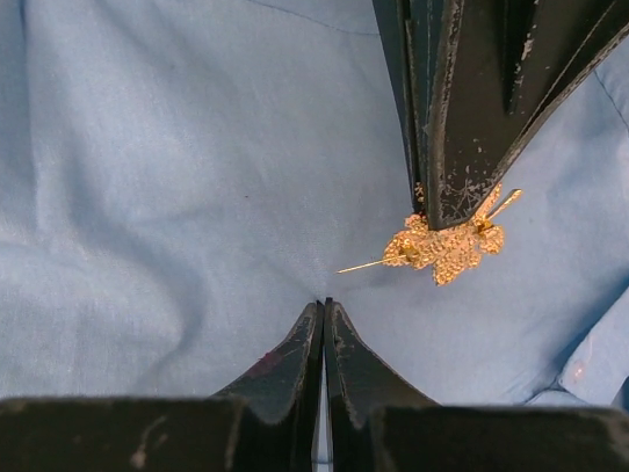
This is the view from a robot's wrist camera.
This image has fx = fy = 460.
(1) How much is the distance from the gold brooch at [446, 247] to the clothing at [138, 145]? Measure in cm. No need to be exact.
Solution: 11 cm
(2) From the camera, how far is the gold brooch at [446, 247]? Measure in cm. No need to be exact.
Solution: 14 cm
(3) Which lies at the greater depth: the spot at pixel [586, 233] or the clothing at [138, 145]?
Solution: the spot at pixel [586, 233]
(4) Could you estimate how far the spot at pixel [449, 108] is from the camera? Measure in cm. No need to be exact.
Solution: 11 cm
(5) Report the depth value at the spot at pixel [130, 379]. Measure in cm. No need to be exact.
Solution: 16 cm
